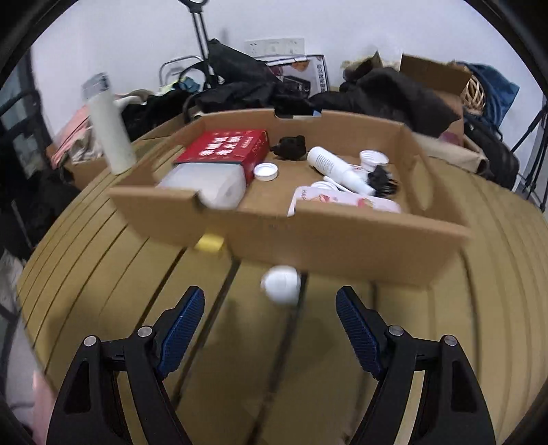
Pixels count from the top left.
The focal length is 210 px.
| the white cap seen at <265, 171> to the white bottle seen at <337, 167> dist (m) | 0.088 |
| distant one of the yellow block seen at <209, 242>, the slatted wooden table seen at <102, 259> | slatted wooden table |
| camera range to the red book seen at <223, 145> (m) | 0.266 |
| depth gap the white cap seen at <265, 171> vs the shallow cardboard box seen at <342, 236> (m) | 0.129 |
